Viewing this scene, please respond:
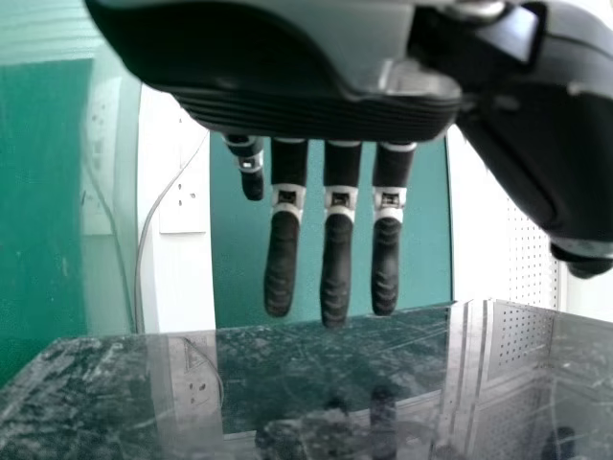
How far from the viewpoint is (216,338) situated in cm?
25.1
